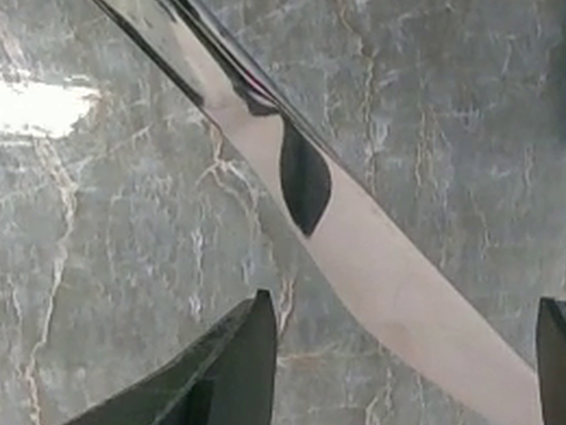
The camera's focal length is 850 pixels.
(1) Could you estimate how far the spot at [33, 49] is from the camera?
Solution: About 0.253 metres
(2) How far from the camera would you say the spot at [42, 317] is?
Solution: About 0.276 metres
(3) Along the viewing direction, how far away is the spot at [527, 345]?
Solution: About 0.300 metres
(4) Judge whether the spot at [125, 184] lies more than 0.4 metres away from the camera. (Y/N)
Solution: N
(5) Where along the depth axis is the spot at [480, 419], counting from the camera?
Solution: About 0.306 metres
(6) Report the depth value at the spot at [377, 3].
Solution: About 0.259 metres
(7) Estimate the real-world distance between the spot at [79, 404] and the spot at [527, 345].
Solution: About 0.154 metres
